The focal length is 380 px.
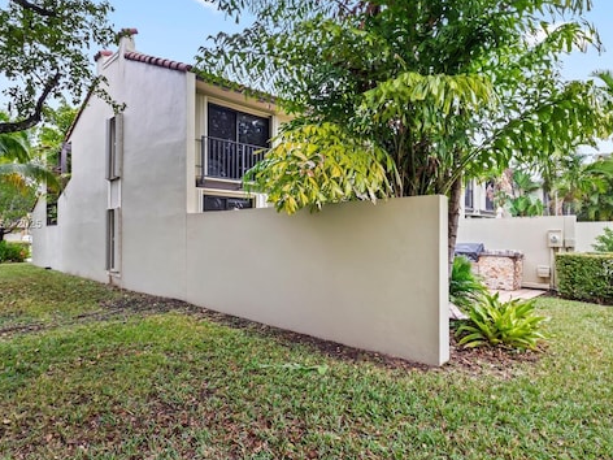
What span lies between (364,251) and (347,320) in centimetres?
100

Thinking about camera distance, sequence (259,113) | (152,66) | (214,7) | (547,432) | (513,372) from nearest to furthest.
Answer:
(547,432), (513,372), (214,7), (152,66), (259,113)

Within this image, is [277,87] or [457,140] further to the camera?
[277,87]

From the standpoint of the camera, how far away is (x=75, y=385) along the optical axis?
3752 mm

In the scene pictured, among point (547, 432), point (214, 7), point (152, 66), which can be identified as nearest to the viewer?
point (547, 432)

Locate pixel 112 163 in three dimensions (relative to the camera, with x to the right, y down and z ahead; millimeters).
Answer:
(-5530, -1903, 10423)

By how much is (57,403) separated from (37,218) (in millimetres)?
16519

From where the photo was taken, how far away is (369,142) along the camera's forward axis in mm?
4703

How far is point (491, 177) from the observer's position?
5.70m

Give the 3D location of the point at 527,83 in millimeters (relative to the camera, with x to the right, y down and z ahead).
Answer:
(2678, -1777, 4662)

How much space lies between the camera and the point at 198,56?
5573 mm

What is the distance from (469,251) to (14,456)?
10.2 m

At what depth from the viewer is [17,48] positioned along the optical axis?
698 cm

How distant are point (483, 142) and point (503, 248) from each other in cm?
743

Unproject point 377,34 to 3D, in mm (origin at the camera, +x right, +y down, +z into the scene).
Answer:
(812, -2270, 4371)

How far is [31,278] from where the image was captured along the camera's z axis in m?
11.4

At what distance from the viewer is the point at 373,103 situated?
12.8 feet

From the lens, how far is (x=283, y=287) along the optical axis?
19.9ft

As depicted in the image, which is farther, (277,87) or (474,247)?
(474,247)

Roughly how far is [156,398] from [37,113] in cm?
592

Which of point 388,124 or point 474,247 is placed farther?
point 474,247

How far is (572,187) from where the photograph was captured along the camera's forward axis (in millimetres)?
17526

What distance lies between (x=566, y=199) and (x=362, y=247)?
18.7 m
